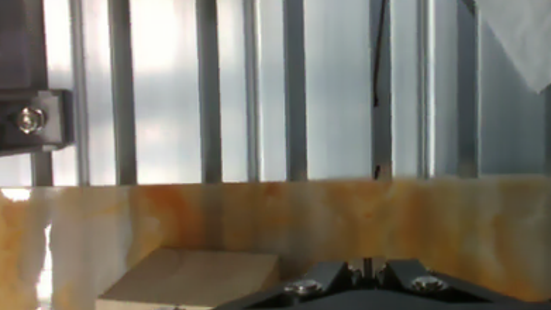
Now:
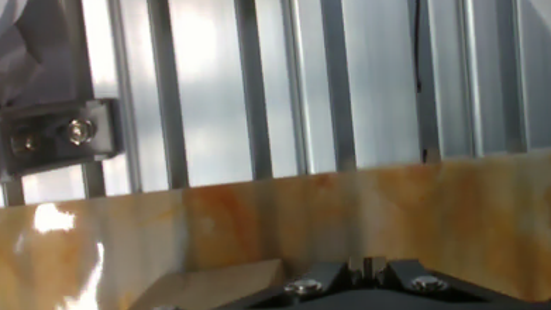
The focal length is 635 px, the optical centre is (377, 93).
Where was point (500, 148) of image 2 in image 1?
[452, 171]
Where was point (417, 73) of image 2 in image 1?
[374, 90]
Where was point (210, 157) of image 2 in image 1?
[161, 154]
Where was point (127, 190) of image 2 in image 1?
[74, 183]
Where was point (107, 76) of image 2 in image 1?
[63, 67]
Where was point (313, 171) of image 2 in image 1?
[263, 178]
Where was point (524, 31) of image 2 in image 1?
[483, 57]
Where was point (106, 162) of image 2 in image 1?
[55, 153]
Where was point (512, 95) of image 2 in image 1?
[466, 119]
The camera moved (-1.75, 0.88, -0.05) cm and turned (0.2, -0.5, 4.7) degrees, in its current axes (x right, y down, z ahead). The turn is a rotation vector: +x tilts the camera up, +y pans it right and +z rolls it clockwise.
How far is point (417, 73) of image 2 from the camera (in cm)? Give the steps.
Match in image 1: (374, 90)
Lens distortion: small
With the camera's turn undone = (374, 90) rotated by (-0.2, 0.5, -4.7) degrees = (379, 92)
Disparity in x = 379 - 417 = -38 px
Pixels from centre = 379 - 377 = 2 px
Depth = (focal length * move right - pixels from centre * move ahead) / disparity = (635 * (-1.75) - 2 * (-0.05)) / (-38) = (-1111.25 - (-0.1)) / (-38) = -1111.15 / (-38) = 29.2 cm
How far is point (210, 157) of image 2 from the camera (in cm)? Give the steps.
Match in image 1: (161, 154)
Lens distortion: small
With the camera's turn undone = (161, 154) rotated by (-0.2, 0.5, -4.7) degrees = (173, 173)
Disparity in x = 173 - 210 = -37 px
Pixels from centre = 173 - 377 = -204 px
Depth = (focal length * move right - pixels from centre * move ahead) / disparity = (635 * (-1.75) - (-204) * (-0.05)) / (-37) = (-1111.25 - 10.2) / (-37) = -1121.45 / (-37) = 30.3 cm
